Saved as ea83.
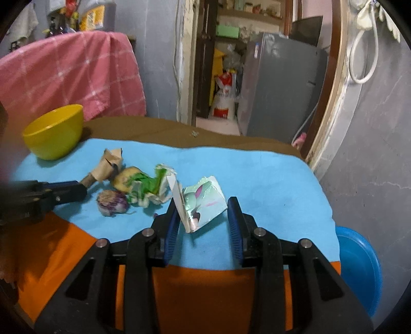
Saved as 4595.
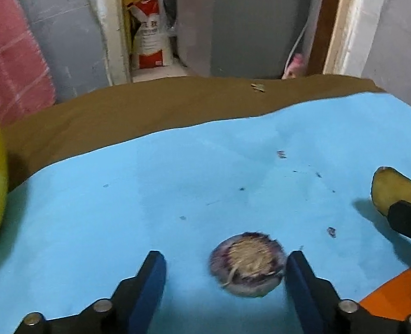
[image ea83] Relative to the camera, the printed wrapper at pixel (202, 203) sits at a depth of 0.115 m.
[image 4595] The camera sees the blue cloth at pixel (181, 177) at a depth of 0.143 m.
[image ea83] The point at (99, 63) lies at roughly 0.326 m from the camera.
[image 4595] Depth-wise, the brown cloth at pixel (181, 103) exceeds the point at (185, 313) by 0.097 m.
